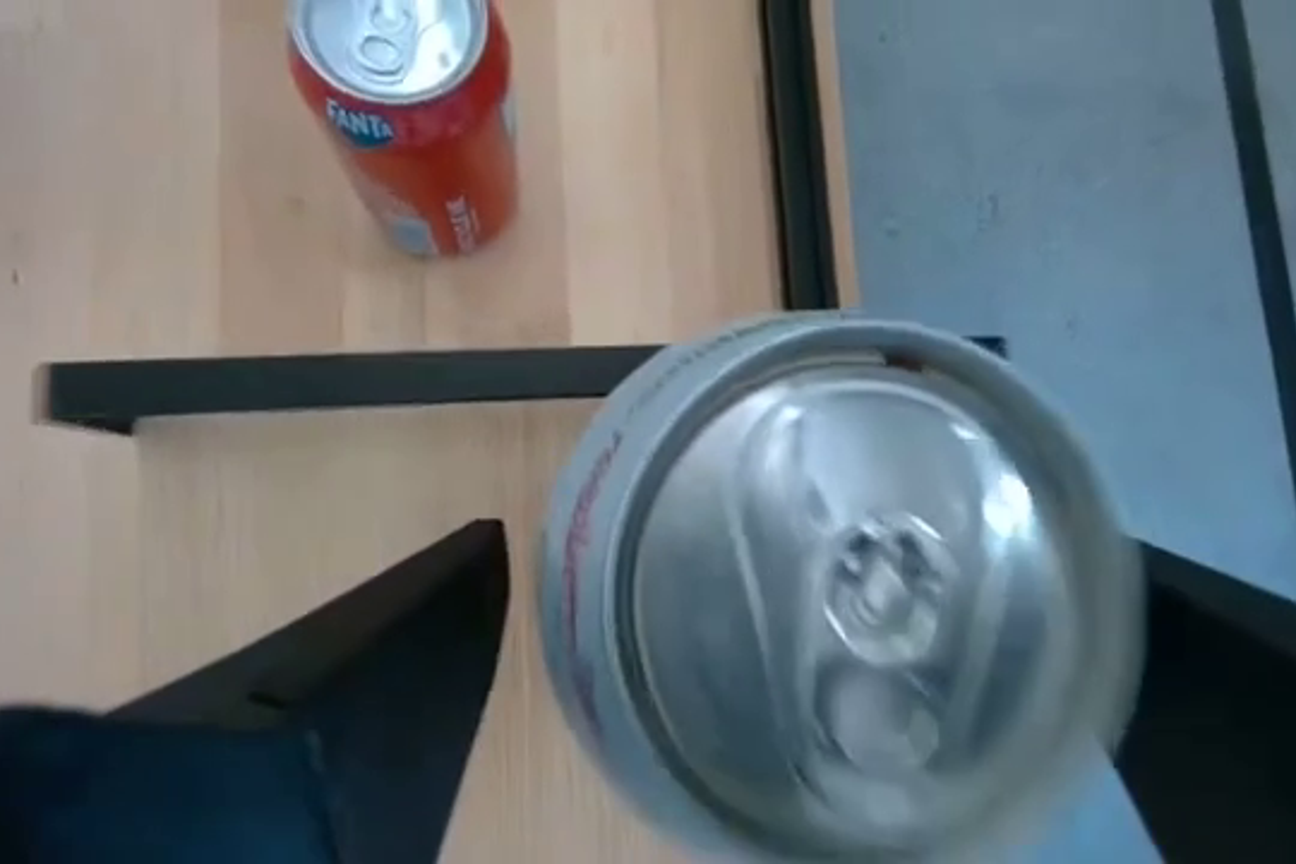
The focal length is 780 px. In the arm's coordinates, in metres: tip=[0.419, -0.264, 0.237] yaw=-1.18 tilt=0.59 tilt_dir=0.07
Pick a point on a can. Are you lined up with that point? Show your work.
Can: at (399, 61)
Spot straight below the gripper: (763, 565)
Error right in the image ~ -0.074 m
Error up in the image ~ 0.143 m
Image right, in the arm's axes = (cos(yaw), sin(yaw)) = (cos(-1.18), sin(-1.18)) = (0.381, -0.925)
Image up, in the arm's axes = (-sin(yaw), cos(yaw)) = (0.925, 0.381)
Move = error right * image right + error up * image up = -0.074 * (0.381, -0.925) + 0.143 * (0.925, 0.381) = (0.104, 0.123) m
New position = tip + move = (0.419, -0.264) + (0.104, 0.123) = (0.523, -0.141) m
Distance to move = sqrt(0.104**2 + 0.123**2) = 0.161 m
Lined up (within 0.02 m)? 0.161 >= 0.02, so no
